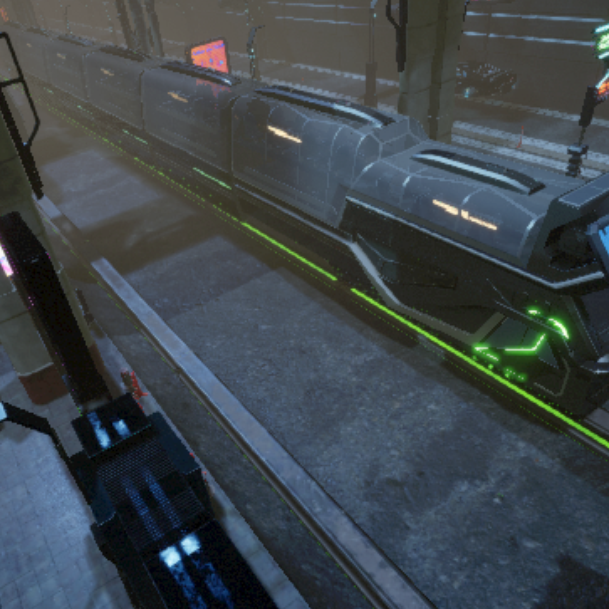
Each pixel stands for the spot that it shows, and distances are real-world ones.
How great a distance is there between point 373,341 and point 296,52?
109 feet

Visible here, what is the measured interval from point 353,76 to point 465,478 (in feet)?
106

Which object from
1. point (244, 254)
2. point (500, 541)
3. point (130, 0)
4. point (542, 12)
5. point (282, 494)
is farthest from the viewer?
point (130, 0)

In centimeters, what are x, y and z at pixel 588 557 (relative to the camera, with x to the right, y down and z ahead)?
(569, 520, 1141)

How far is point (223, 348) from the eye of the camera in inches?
692

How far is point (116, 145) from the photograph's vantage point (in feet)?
105

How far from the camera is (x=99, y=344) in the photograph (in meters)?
16.4

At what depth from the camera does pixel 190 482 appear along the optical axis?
8.21 m

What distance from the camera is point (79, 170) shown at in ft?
107

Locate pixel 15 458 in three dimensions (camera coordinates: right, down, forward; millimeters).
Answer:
(-7453, 3989, 12783)

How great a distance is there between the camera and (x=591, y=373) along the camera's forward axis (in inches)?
466

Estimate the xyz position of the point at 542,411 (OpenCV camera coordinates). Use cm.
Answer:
(595, 279, 1438)

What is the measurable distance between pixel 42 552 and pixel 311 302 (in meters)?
11.7

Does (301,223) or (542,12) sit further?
(542,12)

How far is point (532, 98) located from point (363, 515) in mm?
25441

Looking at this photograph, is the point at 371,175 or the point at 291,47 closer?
the point at 371,175

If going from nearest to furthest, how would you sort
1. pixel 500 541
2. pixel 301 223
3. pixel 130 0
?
pixel 500 541 → pixel 301 223 → pixel 130 0

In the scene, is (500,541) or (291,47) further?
(291,47)

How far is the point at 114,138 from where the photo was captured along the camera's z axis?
31.3 m

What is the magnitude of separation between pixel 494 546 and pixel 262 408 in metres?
6.69

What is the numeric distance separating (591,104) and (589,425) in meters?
8.47

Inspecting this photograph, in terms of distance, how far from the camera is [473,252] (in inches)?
505

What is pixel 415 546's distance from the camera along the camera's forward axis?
11704 millimetres
